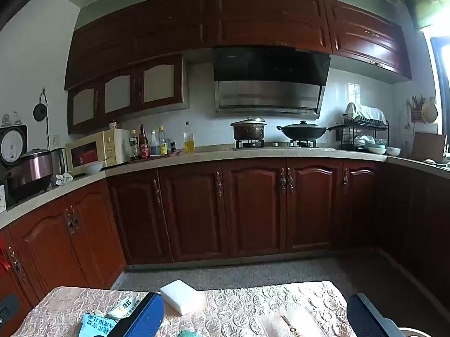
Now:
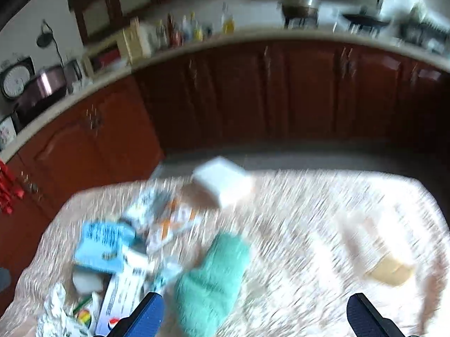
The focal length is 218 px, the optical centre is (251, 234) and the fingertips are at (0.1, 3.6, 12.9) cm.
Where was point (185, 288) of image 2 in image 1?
out of view
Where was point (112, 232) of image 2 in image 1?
[104, 323]
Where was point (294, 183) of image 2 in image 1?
[233, 297]
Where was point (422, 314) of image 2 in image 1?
out of view
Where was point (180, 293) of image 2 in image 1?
out of view
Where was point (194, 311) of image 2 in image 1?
out of view
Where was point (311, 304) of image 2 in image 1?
out of view
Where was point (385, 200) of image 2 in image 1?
[301, 300]
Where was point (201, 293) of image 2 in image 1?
out of view
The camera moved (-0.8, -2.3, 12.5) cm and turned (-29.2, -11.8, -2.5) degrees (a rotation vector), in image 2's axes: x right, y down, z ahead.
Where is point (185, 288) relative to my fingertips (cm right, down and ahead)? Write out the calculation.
Same point in image 1: out of view, so can't triangulate
Estimated depth: about 19.5 cm
Right of the camera: about -6.3 cm
Down from the camera: about 5.1 cm
From the fingertips = (right, down, depth) - fingertips = (-6.3, 5.1, 19.5) - (0.1, 3.6, 12.9) = (-6.4, 1.5, 6.6) cm
Would closing now pinch that exact spot? no
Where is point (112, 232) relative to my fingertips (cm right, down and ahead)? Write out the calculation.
Same point in image 1: (104, 323)
Lens distortion: too large to triangulate
Estimated depth: about 22.3 cm
Right of the camera: about -16.8 cm
Down from the camera: about -0.2 cm
From the fingertips = (right, down, depth) - fingertips = (-16.8, -0.2, 22.3) - (0.1, 3.6, 12.9) = (-16.9, -3.8, 9.4) cm
Would closing now pinch that exact spot? no
